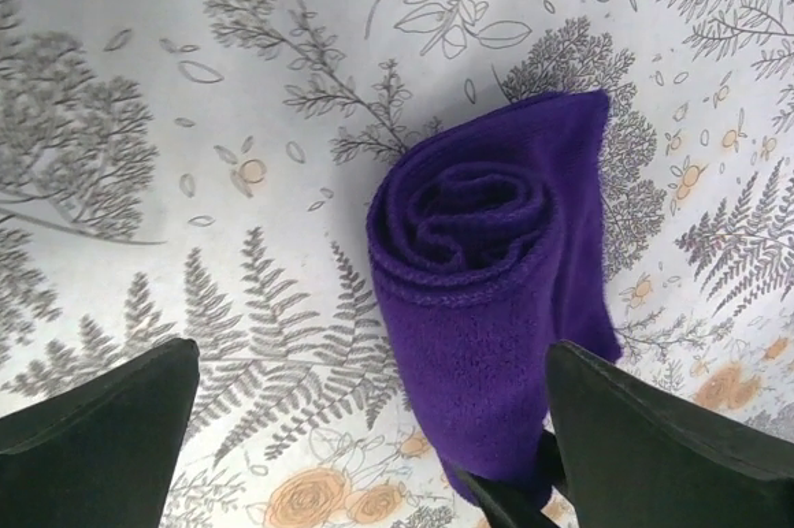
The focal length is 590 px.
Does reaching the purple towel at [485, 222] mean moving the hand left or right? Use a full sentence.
With the gripper as reference, the purple towel at [485, 222] sits to the right.
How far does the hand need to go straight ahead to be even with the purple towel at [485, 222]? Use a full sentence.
The forward offset of the purple towel at [485, 222] from the gripper's fingertips along the approach axis is 4.6 centimetres.
